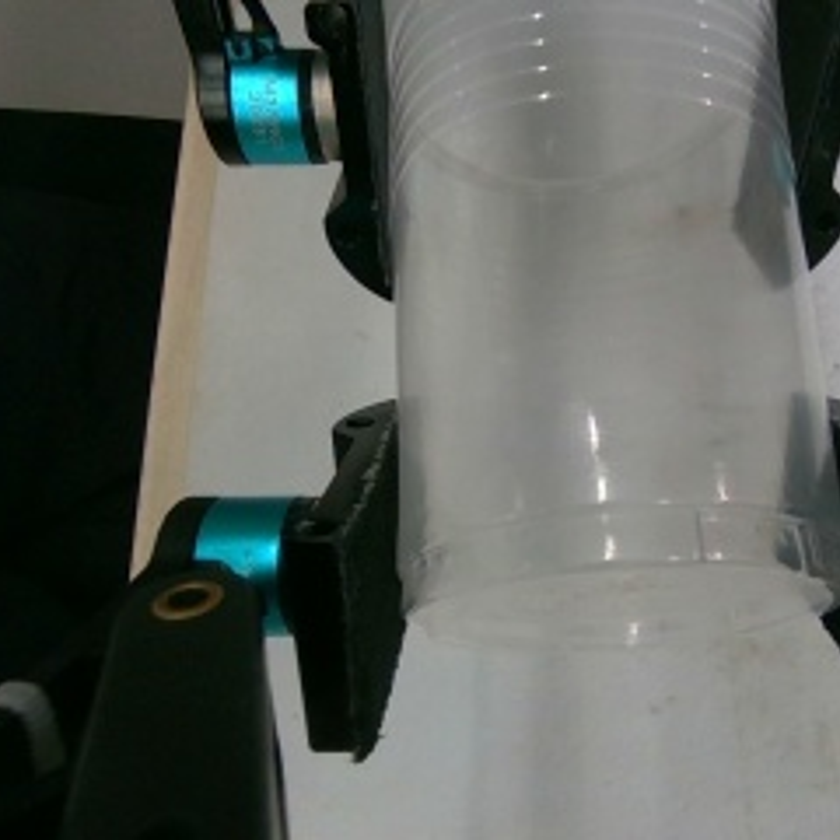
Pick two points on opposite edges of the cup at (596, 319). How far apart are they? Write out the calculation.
Real size ≈ 4.5 cm
Edges: (400, 325), (809, 313)
Size in the image = √((809 − 400)² + (325 − 313)²) = 409 px
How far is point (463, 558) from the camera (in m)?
0.074
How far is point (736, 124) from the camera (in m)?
0.080
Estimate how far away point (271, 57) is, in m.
0.087
